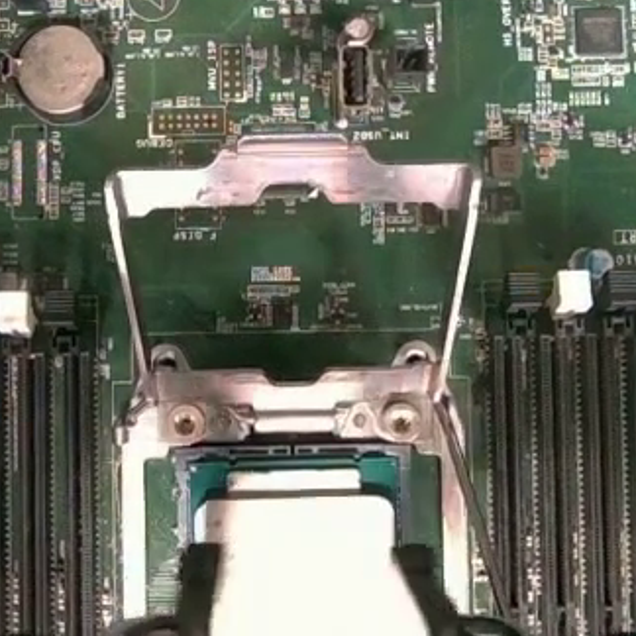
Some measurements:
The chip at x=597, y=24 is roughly 1.1 centimetres across.
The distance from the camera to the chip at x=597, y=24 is 17.7 centimetres.
